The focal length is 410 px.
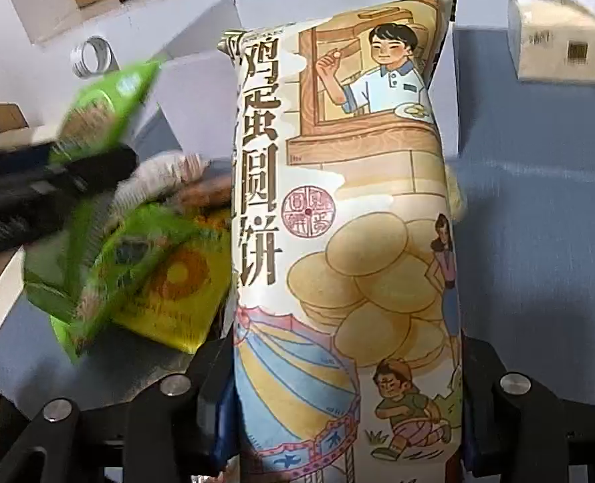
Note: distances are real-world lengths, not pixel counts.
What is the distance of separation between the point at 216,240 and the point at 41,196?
18.5 centimetres

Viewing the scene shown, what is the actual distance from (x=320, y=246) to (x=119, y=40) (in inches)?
31.98

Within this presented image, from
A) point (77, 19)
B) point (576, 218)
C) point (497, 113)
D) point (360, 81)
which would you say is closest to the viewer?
point (360, 81)

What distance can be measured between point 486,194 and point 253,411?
0.274 metres

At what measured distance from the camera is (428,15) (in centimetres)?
8.9

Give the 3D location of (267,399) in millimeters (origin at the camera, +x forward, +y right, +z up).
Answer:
(81, -7, -33)

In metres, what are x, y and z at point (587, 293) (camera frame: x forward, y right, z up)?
(0.219, 0.187, -0.039)

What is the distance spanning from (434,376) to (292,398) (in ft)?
0.093

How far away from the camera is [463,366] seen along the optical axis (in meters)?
0.082

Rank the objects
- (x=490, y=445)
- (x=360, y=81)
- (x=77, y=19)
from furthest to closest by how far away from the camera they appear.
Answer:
1. (x=77, y=19)
2. (x=360, y=81)
3. (x=490, y=445)

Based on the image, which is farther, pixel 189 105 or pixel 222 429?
pixel 189 105

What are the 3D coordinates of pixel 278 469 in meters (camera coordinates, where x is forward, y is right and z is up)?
(0.078, -0.005, -0.049)

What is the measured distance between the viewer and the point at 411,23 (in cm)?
8.6

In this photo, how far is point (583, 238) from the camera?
0.800 feet

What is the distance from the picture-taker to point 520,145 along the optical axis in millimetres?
316

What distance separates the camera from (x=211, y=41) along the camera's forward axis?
44.5 cm

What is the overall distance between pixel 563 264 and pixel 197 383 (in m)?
0.253

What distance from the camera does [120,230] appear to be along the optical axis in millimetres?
331

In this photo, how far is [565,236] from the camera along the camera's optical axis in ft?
0.820

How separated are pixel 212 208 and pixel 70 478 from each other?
0.294m

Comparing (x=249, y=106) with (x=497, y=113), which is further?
(x=497, y=113)

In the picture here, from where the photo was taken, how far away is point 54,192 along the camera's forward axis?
139 millimetres
